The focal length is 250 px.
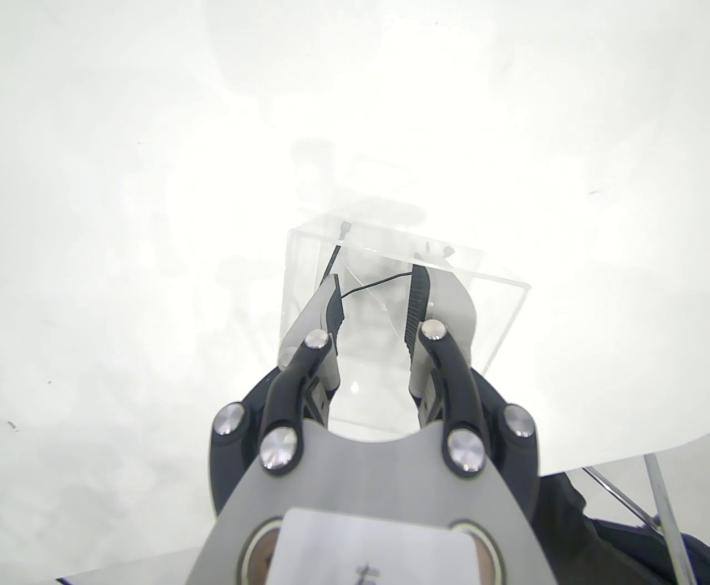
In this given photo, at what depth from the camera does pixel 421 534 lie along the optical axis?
0.045 meters

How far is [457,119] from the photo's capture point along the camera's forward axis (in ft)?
0.351

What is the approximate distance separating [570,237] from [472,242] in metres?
0.047

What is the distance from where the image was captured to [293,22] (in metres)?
0.098

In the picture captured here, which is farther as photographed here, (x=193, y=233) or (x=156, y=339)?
(x=156, y=339)

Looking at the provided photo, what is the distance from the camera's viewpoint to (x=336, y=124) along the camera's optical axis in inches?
4.36

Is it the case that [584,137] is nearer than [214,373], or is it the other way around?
[584,137]

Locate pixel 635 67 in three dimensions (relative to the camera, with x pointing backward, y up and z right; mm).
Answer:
(-97, 81, 102)

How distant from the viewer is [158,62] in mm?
105

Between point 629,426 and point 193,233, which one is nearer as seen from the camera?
point 193,233

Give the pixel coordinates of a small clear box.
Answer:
(500,311)

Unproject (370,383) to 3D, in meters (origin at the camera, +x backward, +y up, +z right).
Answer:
(-0.168, -0.075, -0.004)

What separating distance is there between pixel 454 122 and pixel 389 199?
4.3cm

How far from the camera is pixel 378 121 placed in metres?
0.109

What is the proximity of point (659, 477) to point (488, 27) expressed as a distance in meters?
1.257

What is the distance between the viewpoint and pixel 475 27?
0.313ft

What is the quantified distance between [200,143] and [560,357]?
22.7 cm

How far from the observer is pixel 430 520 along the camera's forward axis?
0.048 metres
